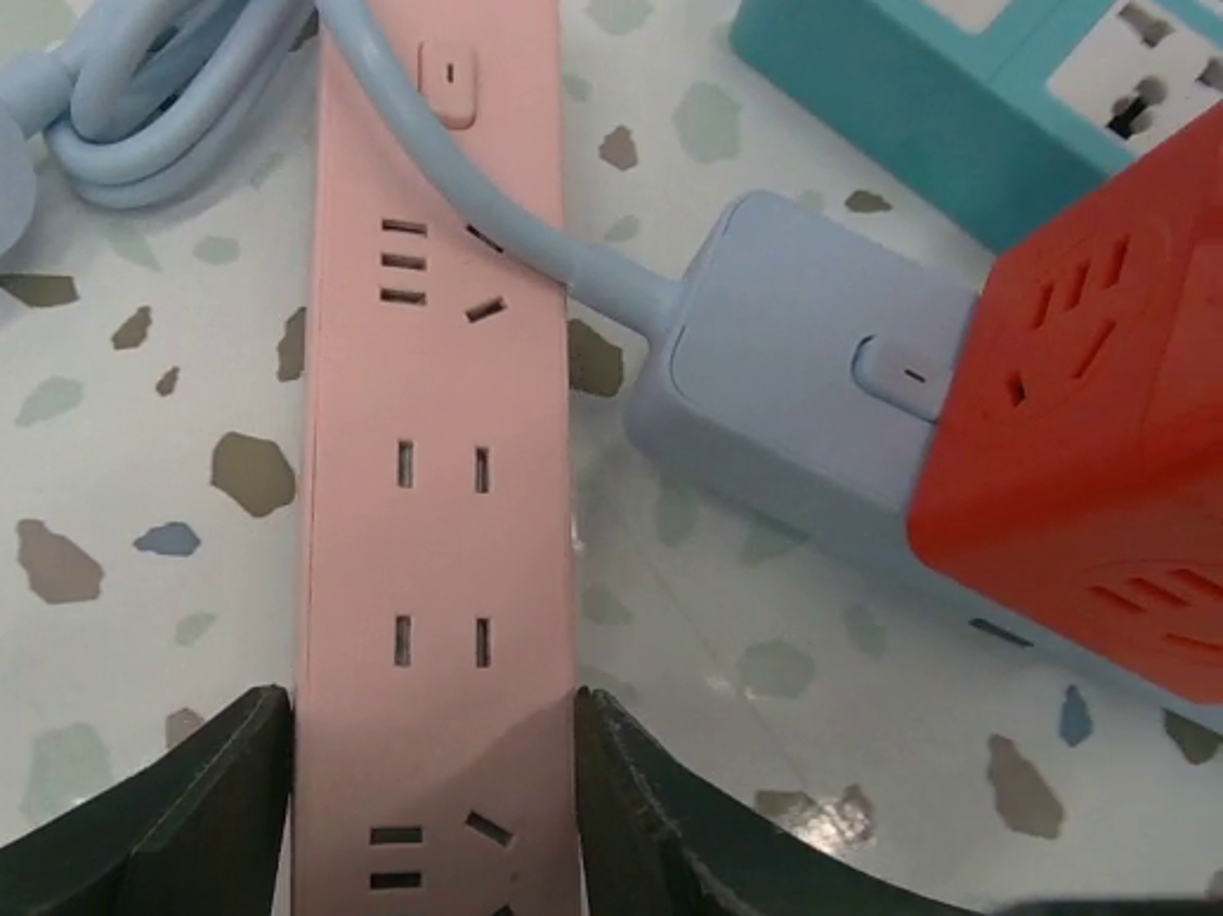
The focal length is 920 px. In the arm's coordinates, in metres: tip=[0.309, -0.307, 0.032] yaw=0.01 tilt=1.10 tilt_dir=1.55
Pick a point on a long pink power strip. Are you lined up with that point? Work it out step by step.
Long pink power strip: pixel (437, 893)
Going straight down, the gripper lands at: (431, 709)
Gap right in the image ~ 0.001 m
Gap up in the image ~ -0.027 m
Image right, in the arm's axes = (cos(yaw), sin(yaw)) = (cos(0.01), sin(0.01)) = (1.000, 0.010)
Image up, in the arm's axes = (-sin(yaw), cos(yaw)) = (-0.010, 1.000)
Move = gap right * image right + gap up * image up = 0.001 * (1.000, 0.010) + (-0.027) * (-0.010, 1.000) = (0.001, -0.027) m
New position = tip + move = (0.309, -0.307) + (0.001, -0.027) = (0.310, -0.334) m
Distance to move = sqrt(0.001**2 + (-0.027)**2) = 0.027 m
Lined up (within 0.02 m)? 0.027 >= 0.02, so no
